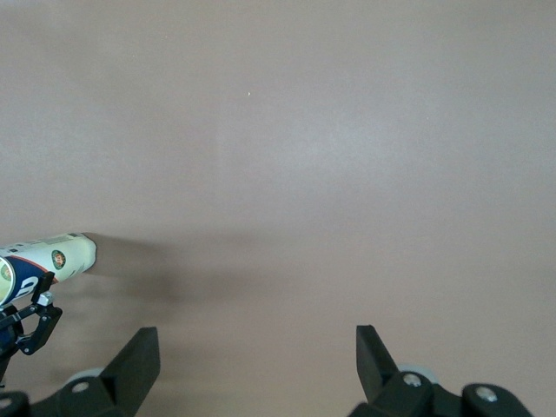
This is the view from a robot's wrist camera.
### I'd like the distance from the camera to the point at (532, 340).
Approximately 611 mm.

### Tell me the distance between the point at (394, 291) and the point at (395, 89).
Approximately 356 mm.

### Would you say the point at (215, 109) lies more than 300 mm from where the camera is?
Yes.

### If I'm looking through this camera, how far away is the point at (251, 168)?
Approximately 586 mm.

